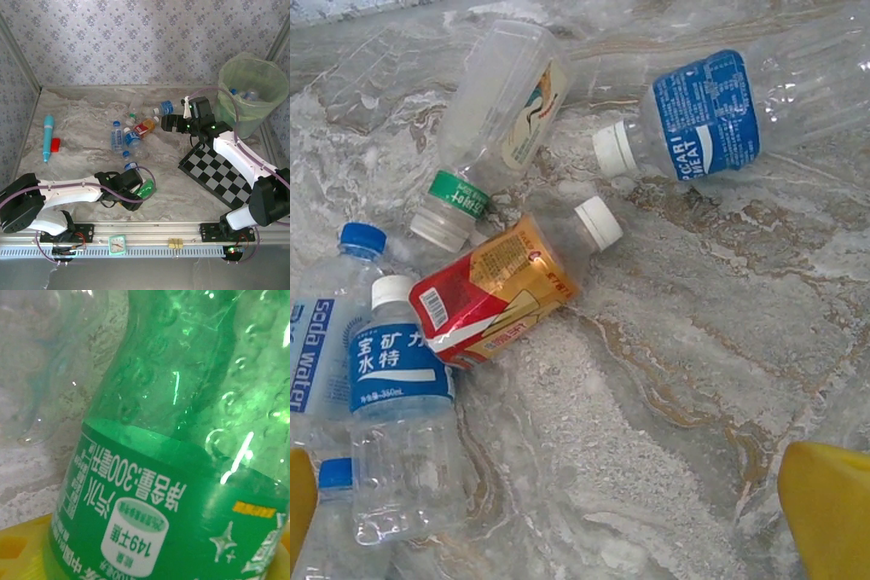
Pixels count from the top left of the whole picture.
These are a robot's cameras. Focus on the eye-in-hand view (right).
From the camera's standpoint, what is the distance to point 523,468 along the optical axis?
0.929ft

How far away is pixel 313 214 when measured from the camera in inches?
16.60

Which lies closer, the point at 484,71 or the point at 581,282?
the point at 581,282

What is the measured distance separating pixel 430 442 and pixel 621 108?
262 millimetres

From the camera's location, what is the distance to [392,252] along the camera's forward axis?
0.374 meters

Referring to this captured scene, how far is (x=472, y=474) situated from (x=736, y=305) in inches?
7.53

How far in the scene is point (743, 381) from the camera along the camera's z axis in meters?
0.262

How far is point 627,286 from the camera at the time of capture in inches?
11.84

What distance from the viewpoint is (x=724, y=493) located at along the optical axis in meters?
0.247

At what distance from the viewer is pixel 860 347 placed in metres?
0.250

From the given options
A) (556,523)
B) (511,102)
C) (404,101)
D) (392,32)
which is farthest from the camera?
(392,32)

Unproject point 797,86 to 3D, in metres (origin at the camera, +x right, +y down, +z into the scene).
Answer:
(0.110, -0.103, 0.247)

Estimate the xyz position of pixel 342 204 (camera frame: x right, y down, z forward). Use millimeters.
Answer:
(-216, -78, 413)

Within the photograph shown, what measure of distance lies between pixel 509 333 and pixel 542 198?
4.39 inches

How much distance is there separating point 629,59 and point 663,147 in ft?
0.433

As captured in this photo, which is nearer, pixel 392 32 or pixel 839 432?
pixel 839 432

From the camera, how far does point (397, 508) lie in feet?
0.780

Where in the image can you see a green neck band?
(459, 194)
